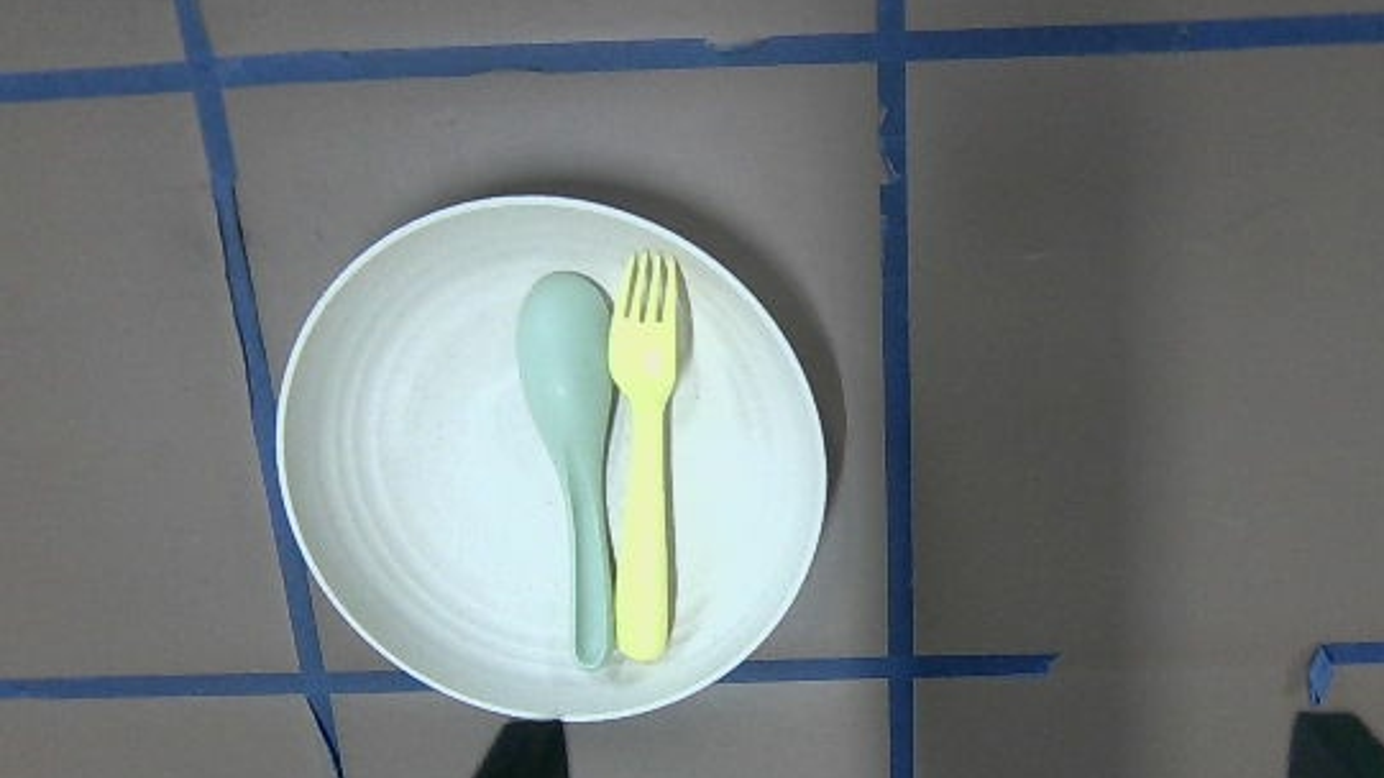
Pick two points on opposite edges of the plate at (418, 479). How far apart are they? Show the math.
Real size: about 19.7 cm
Edge pixels: (277, 459), (825, 459)
Size in pixels = 825 - 277 = 548 px
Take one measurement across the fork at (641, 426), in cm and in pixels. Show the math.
Real size: about 15.5 cm
Edge pixels: (635, 659), (646, 252)
Size in pixels = sqrt((646 - 635)^2 + (659 - 252)^2) = 407 px
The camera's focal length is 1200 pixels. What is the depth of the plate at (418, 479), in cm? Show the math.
Depth = focal length * real size / size in pixels = 1200 * 19.7 / 548 = 43.1 cm
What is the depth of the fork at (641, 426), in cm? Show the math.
Depth = focal length * real size / size in pixels = 1200 * 15.5 / 407 = 45.7 cm
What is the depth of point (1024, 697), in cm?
48.8
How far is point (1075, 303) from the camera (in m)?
0.44
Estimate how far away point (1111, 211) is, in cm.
42.9
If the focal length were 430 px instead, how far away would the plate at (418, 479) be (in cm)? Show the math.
Depth = focal length * real size / size in pixels = 430 * 19.7 / 548 = 15.5 cm
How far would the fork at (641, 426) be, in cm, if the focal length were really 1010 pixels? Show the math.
Depth = focal length * real size / size in pixels = 1010 * 15.5 / 407 = 38.5 cm
